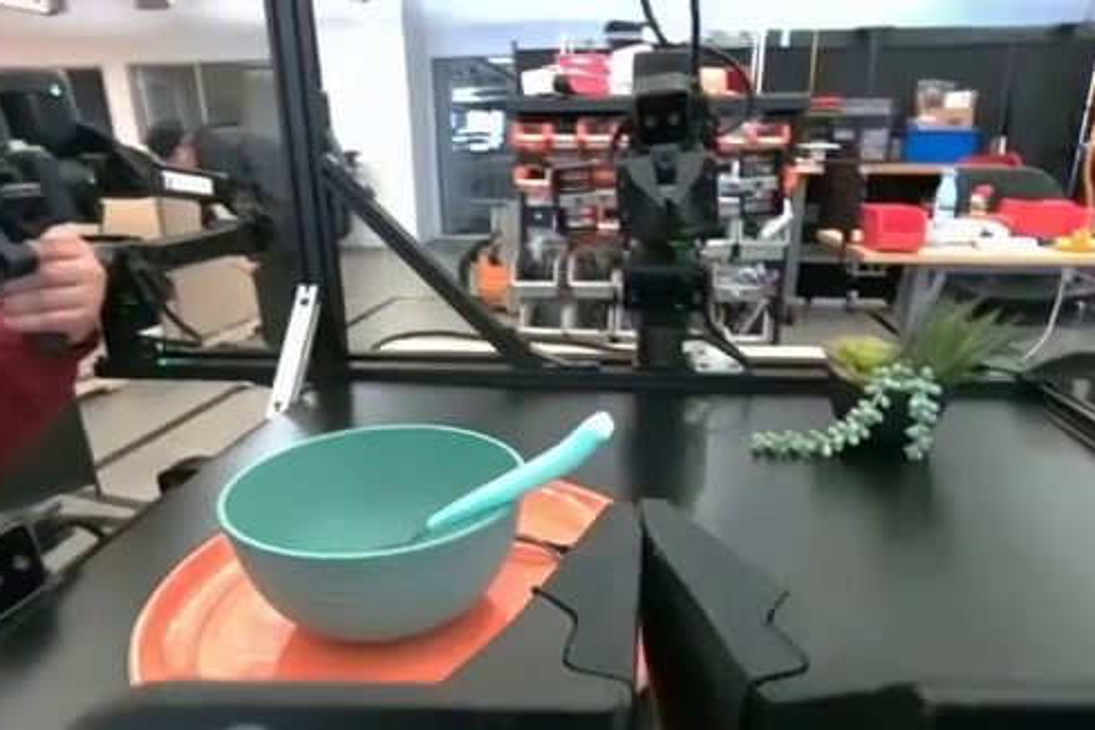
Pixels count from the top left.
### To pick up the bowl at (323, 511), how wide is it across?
12.9 centimeters

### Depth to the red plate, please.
36.0 centimeters

